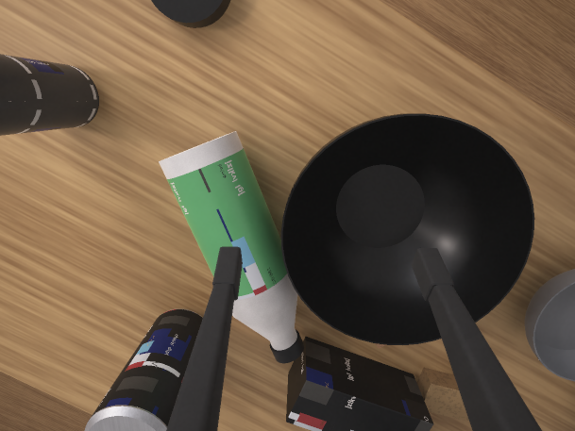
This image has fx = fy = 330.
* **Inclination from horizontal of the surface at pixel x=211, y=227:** 10°
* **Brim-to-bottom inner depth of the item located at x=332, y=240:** 3.0 in
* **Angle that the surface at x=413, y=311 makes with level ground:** 71°
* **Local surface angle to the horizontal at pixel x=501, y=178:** 76°
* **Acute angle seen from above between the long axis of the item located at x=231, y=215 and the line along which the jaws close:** 69°
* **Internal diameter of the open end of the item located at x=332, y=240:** 6.8 in
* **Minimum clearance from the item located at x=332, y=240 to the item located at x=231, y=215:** 0.5 in
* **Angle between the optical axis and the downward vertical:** 19°
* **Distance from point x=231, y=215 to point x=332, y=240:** 4.2 in
